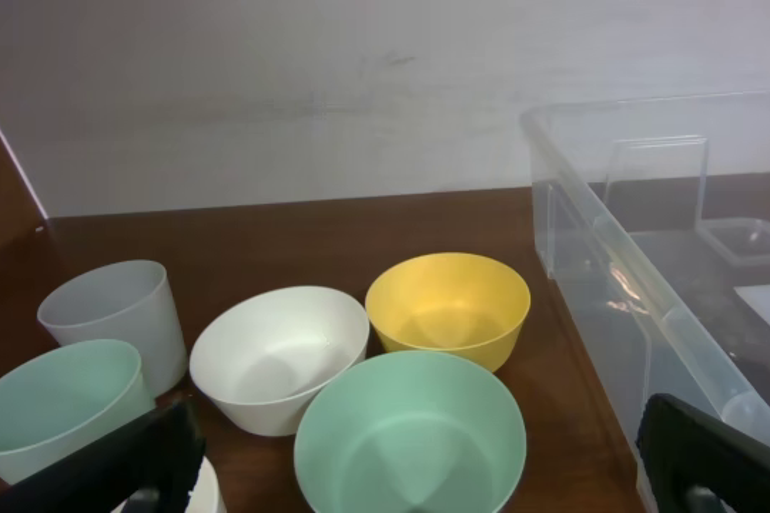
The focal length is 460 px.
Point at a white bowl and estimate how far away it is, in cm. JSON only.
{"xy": [285, 341], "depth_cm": 36.6}
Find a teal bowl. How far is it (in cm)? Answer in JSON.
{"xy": [409, 448], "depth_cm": 28.0}
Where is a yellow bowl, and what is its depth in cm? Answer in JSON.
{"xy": [449, 299], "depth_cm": 39.8}
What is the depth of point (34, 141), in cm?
58.5
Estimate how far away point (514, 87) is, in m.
0.56
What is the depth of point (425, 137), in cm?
58.5
